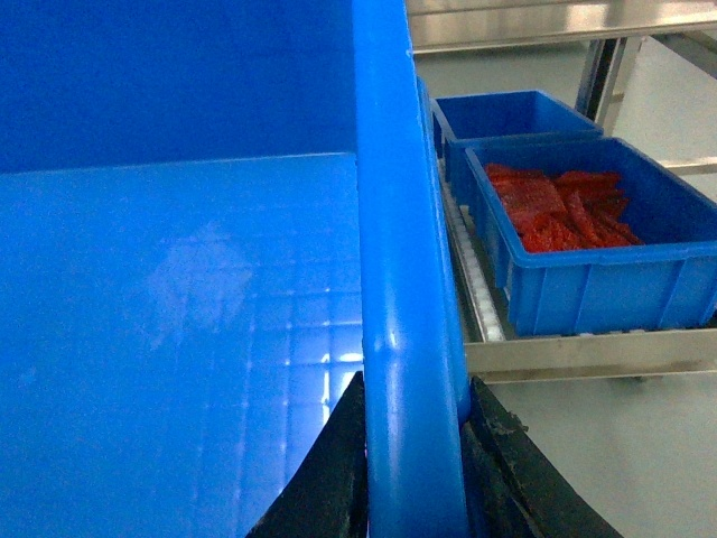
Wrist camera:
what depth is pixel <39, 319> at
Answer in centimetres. It's 26.5 centimetres away.
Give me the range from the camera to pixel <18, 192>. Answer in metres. Its depth is about 0.302 metres.
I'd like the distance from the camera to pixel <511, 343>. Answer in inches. Pixel <511, 343> sits about 29.3 inches away.
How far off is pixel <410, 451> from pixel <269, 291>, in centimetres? That's roughly 20.7 centimetres.
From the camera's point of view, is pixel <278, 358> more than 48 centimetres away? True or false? False
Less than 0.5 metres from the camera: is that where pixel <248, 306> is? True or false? True
